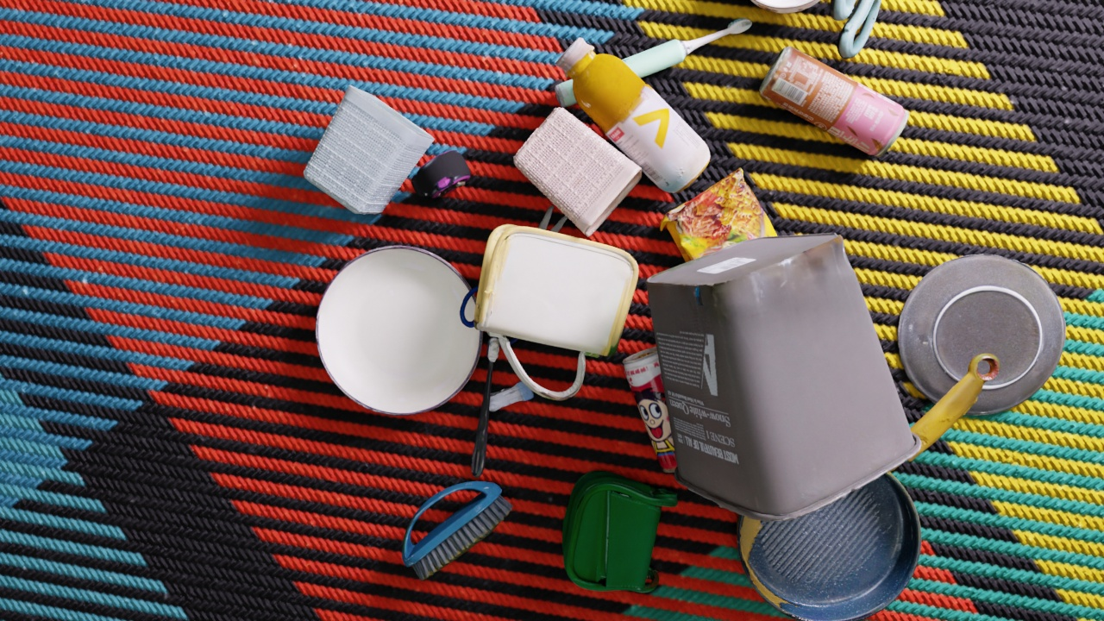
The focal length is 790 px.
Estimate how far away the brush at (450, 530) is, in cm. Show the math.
Edge pixels: (403, 560), (500, 488)
Actual size across the view ≈ 14.0 cm
Size in the image = sqrt((500 - 403)^2 + (560 - 488)^2) = 121 px
Distance from the camera = focal length * actual size / size in the image = 790 * 14.0 / 121 = 91.4 cm
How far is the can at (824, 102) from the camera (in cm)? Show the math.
Edge pixels: (771, 68), (898, 137)
Actual size across the view ≈ 15.4 cm
Size in the image = sqrt((898 - 771)^2 + (137 - 68)^2) = 145 px
Distance from the camera = focal length * actual size / size in the image = 790 * 15.4 / 145 = 83.9 cm
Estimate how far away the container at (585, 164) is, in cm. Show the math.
Edge pixels: (533, 131), (618, 205)
Actual size across the view ≈ 12.1 cm
Size in the image = sqrt((618 - 533)^2 + (205 - 131)^2) = 113 px
Distance from the camera = focal length * actual size / size in the image = 790 * 12.1 / 113 = 84.6 cm
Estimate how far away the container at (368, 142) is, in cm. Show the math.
Edge pixels: (395, 109), (333, 199)
Actual size across the view ≈ 11.9 cm
Size in the image = sqrt((395 - 333)^2 + (199 - 109)^2) = 109 px
Distance from the camera = focal length * actual size / size in the image = 790 * 11.9 / 109 = 86.2 cm
